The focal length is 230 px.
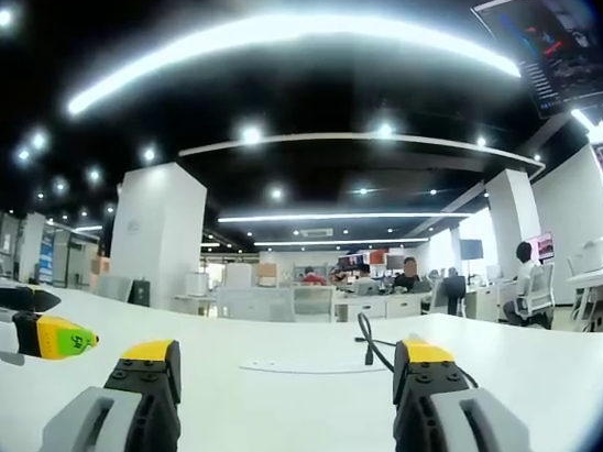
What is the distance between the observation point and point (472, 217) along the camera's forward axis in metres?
5.397

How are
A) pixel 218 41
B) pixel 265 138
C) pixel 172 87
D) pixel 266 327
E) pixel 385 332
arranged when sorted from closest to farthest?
pixel 385 332, pixel 266 327, pixel 218 41, pixel 172 87, pixel 265 138

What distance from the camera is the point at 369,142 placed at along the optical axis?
3114 millimetres

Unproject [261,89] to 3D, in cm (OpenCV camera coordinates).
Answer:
(-42.0, -152.0, 223.5)

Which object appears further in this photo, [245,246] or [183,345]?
[245,246]

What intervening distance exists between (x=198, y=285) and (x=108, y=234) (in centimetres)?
169.7

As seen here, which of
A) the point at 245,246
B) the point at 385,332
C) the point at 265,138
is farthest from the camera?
the point at 245,246

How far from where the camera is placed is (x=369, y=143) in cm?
312.0

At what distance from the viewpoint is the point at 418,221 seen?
5.558 m

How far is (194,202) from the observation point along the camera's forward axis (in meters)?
3.205

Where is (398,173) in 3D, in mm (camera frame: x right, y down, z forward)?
(1796, -966, 3936)

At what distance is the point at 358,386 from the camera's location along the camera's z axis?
30.7 centimetres

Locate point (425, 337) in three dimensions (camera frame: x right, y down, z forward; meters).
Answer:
(0.376, 0.327, 0.566)

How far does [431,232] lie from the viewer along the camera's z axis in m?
5.617

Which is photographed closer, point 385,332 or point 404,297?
point 385,332

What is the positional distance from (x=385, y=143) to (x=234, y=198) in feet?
10.958

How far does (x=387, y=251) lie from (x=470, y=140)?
3.641m

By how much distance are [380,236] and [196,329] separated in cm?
540.4

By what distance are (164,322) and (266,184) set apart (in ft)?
12.667

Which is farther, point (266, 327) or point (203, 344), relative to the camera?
point (266, 327)

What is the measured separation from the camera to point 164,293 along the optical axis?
237.4 cm

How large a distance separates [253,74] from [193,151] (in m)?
1.372

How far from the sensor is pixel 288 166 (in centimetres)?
362.7
